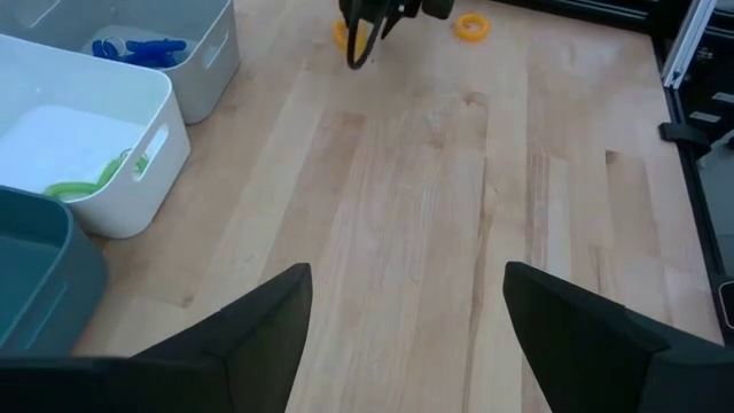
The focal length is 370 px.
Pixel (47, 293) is 2.6 in above the table.
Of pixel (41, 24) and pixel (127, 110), pixel (41, 24) is higher.
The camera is 12.5 in above the table.
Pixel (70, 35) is 0.9 in above the table.
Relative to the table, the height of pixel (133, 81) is 2.5 in.
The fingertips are 8.4 in off the table.
